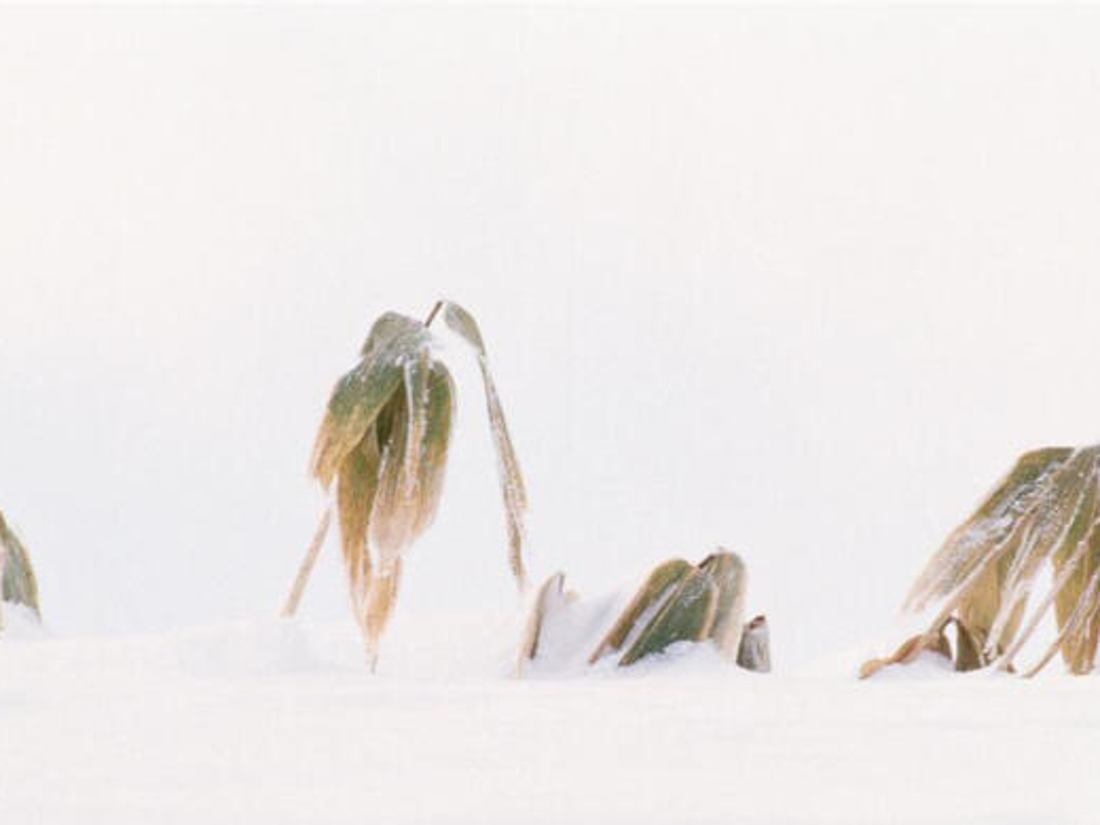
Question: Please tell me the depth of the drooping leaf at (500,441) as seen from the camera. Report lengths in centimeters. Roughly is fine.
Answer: 170

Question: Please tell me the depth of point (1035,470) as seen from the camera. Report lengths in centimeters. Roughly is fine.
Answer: 168

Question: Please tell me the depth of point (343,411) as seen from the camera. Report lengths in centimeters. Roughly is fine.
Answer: 164

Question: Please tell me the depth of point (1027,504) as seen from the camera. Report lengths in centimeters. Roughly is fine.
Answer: 167

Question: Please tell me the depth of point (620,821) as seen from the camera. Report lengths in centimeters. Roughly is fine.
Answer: 114

